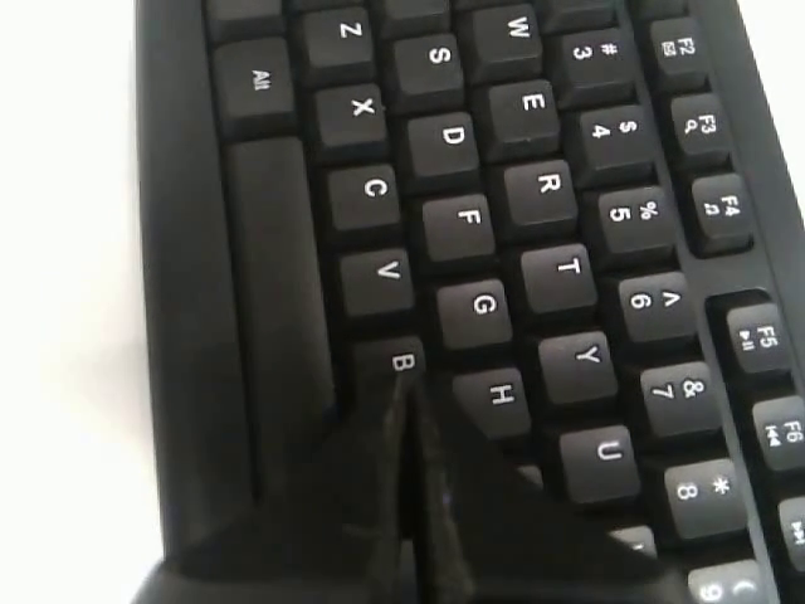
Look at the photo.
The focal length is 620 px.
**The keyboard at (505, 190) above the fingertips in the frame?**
yes

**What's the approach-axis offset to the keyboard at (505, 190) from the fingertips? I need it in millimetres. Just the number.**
30

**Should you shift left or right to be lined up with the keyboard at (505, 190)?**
right

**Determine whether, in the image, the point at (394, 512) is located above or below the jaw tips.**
below

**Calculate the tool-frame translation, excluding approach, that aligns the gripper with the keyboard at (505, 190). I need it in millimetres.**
right by 21 and up by 45

